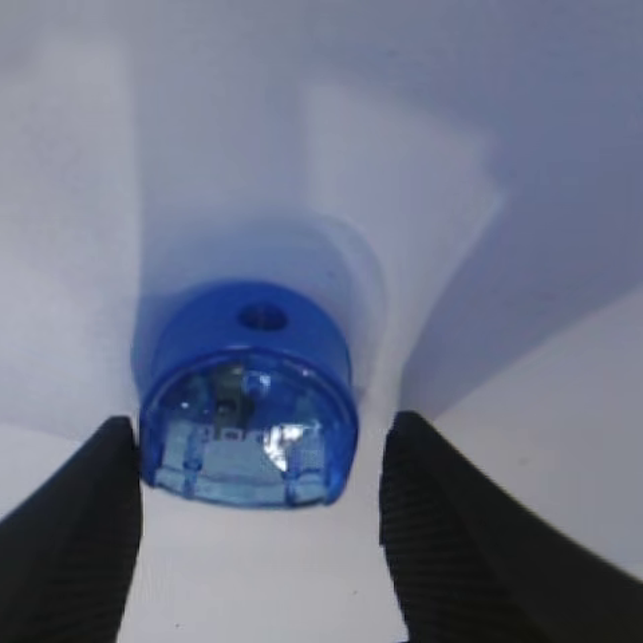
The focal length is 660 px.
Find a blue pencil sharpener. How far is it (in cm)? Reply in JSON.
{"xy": [249, 418], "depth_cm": 10.3}
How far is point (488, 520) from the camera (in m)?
0.08
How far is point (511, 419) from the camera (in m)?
0.13
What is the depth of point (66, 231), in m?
0.11
